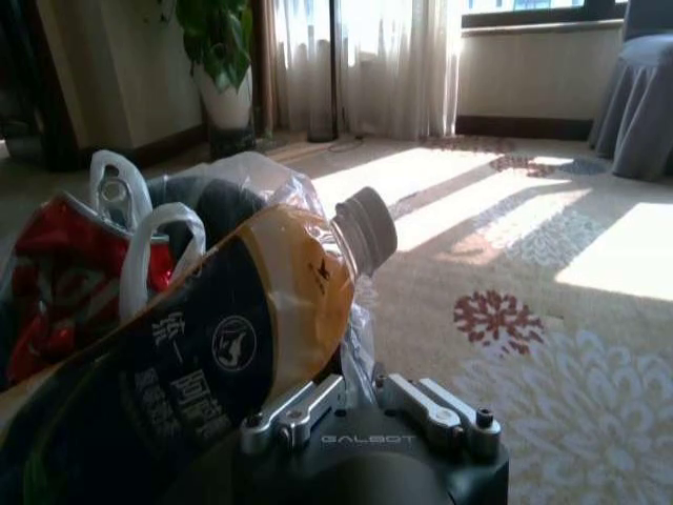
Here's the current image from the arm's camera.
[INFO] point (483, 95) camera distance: 2129 mm.
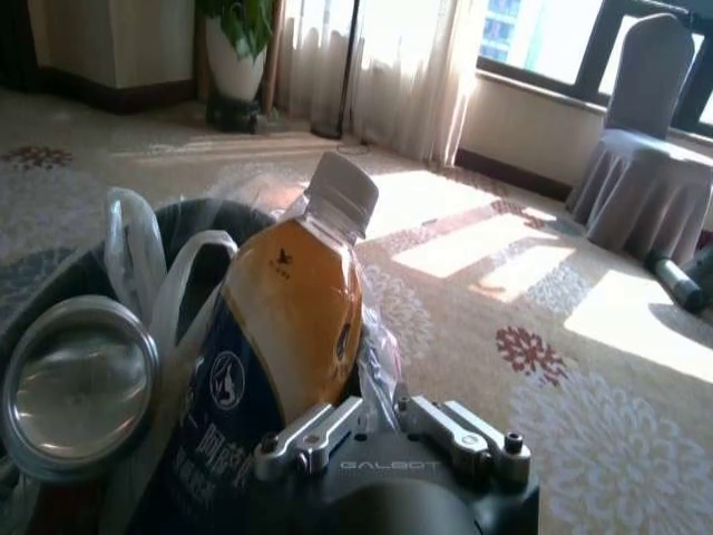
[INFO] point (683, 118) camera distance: 2208 mm.
